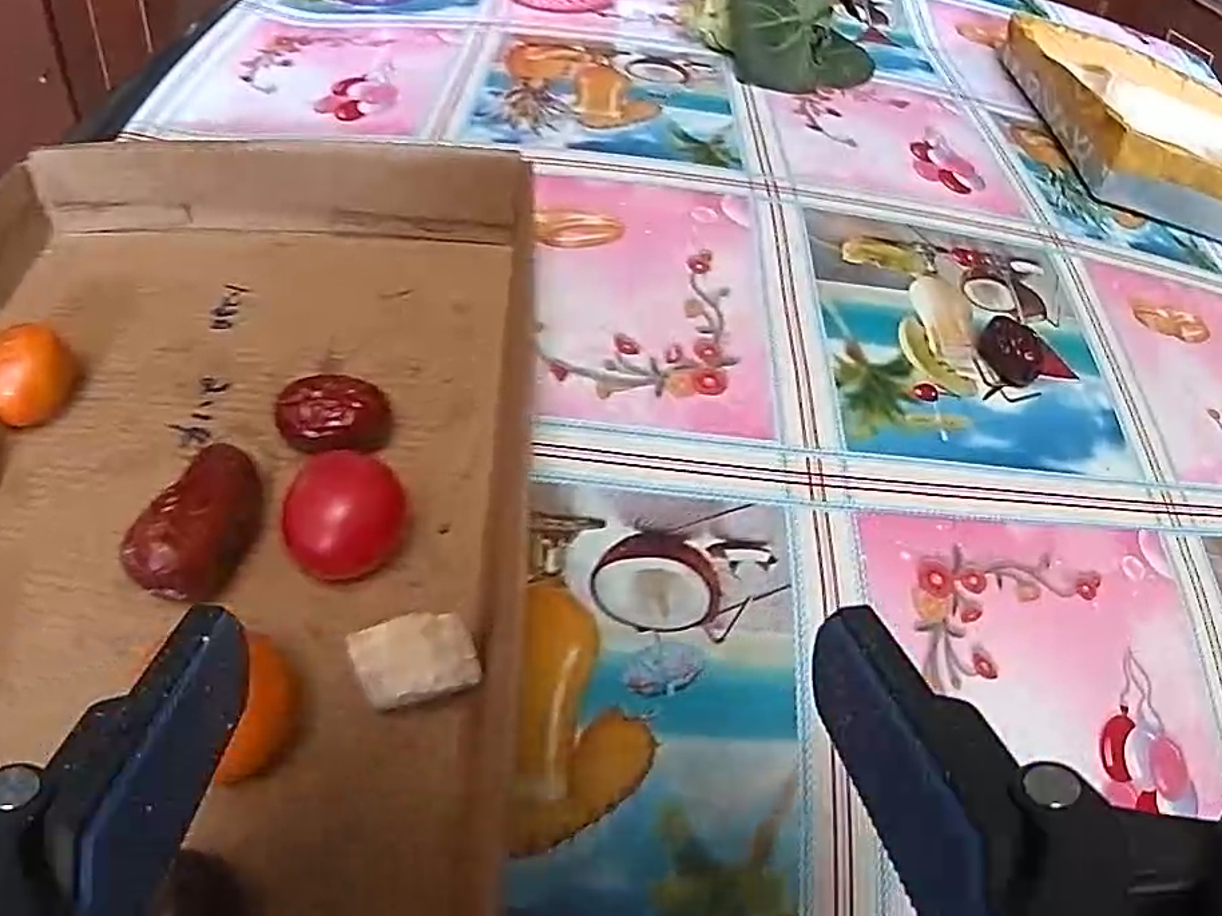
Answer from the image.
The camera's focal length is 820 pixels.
Operator: Does a rightward nudge carry the cardboard tray at pixel (205,276) away from the centre or toward the centre of the image?
Robot: Toward the centre.
Operator: To drop the cardboard tray at pixel (205,276) out of the shot soonest, which way should the camera pan, left or right?
Robot: Right.
Operator: To group a napkin with the dark red date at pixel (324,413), which side of the photo, right or left, should it be placed on?
Robot: Left.
